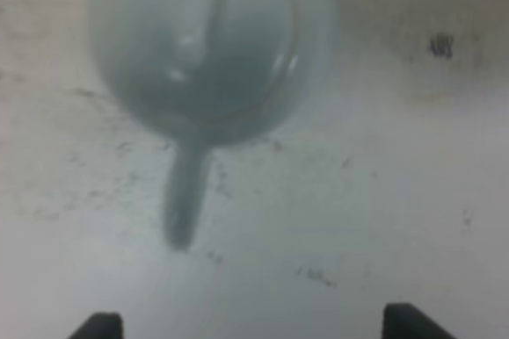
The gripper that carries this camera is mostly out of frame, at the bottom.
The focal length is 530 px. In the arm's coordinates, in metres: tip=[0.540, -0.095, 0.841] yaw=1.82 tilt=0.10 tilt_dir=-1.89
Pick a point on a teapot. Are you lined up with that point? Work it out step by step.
Teapot: pixel (211, 56)
Where the gripper would land: (257, 194)
Offset right in the picture ≈ -0.017 m
Offset up in the picture ≈ 0.054 m
Picture right, in the arm's axes = (cos(yaw), sin(yaw)) = (cos(1.82), sin(1.82)) = (-0.247, 0.969)
Picture up, in the arm's axes = (-sin(yaw), cos(yaw)) = (-0.969, -0.247)
Move = offset right * picture right + offset up * picture up = -0.017 * (-0.247, 0.969) + 0.054 * (-0.969, -0.247) = (-0.048, -0.030) m
New position = tip + move = (0.540, -0.095) + (-0.048, -0.030) = (0.492, -0.125) m
Length of the move = sqrt((-0.048)^2 + (-0.030)^2) = 0.057 m
Lined up (within 0.02 m)? 0.057 >= 0.02, so no
